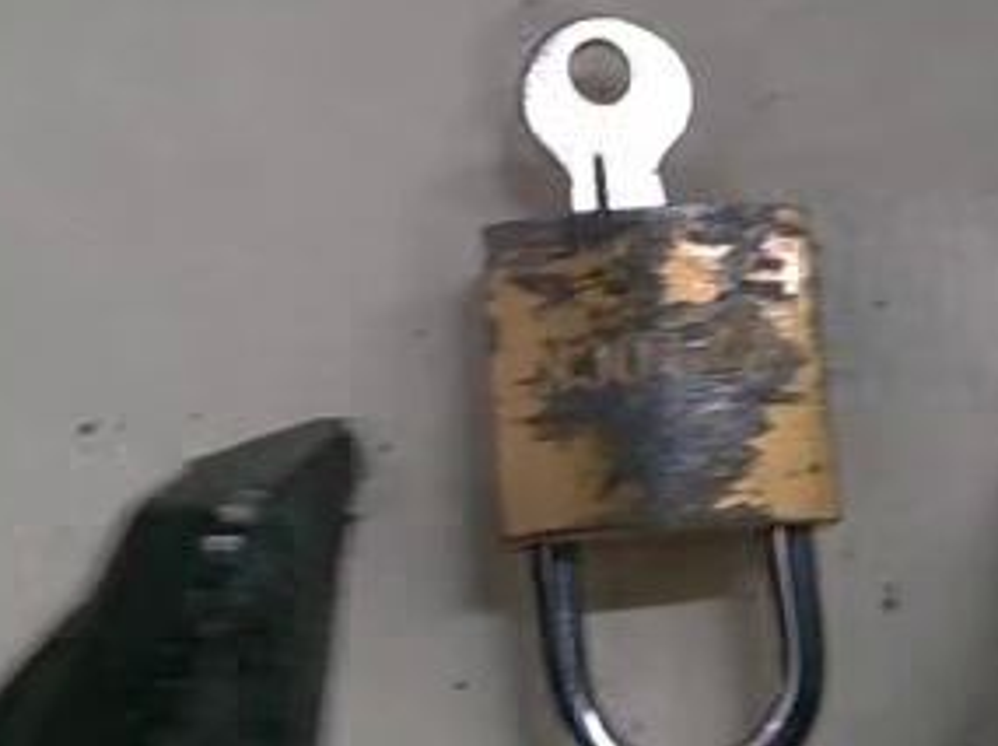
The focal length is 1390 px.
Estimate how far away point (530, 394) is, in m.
0.092
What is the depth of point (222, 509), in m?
0.088
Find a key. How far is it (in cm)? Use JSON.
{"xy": [604, 113], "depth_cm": 10.1}
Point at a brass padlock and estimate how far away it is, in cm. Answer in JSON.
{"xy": [656, 422], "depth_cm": 9.1}
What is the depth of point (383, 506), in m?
0.101
